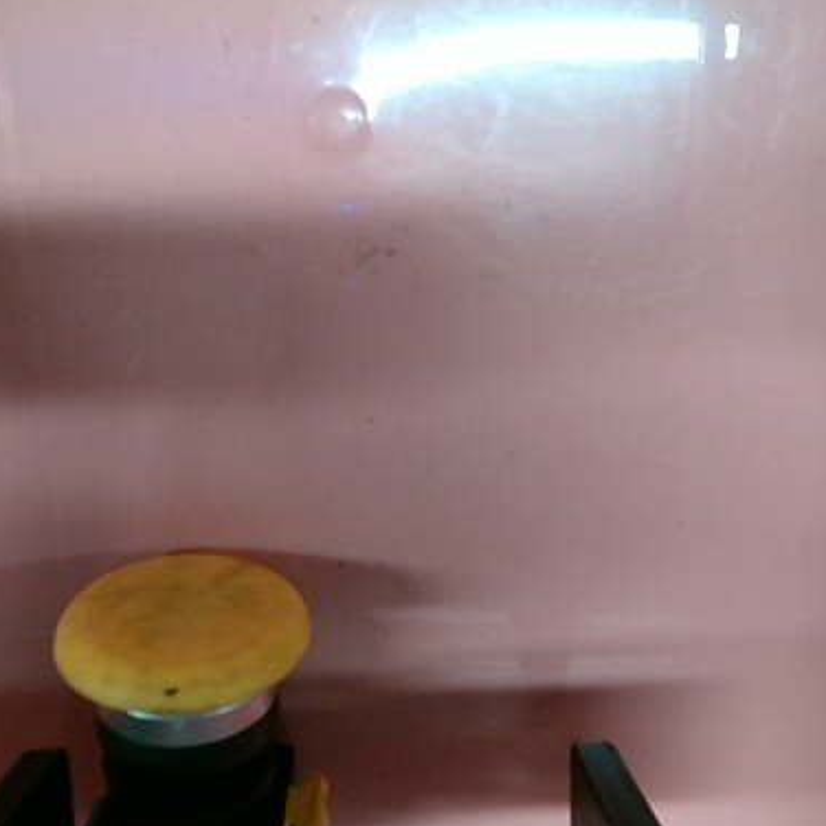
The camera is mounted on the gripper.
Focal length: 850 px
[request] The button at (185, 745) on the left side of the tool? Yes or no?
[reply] Yes
